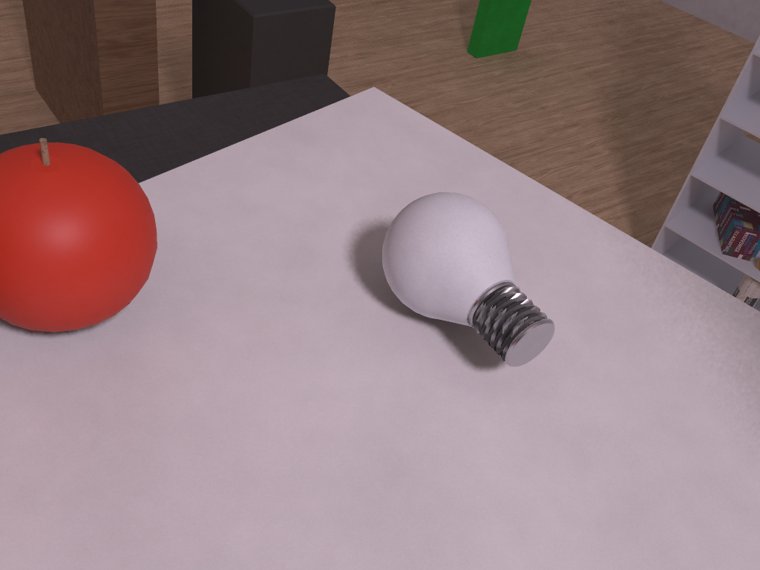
<question>Depth comparison between the bulb at (463, 274) and the spot at (197, 76): which is farther?</question>
<answer>spot at (197, 76)</answer>
<question>What's the depth to the spot at (685, 326), in centimeters? Round it. Digits only.</question>
<answer>38</answer>
<question>How far does the camera sit from the spot at (92, 188), in centimeters? Round it. Digits only.</question>
<answer>28</answer>
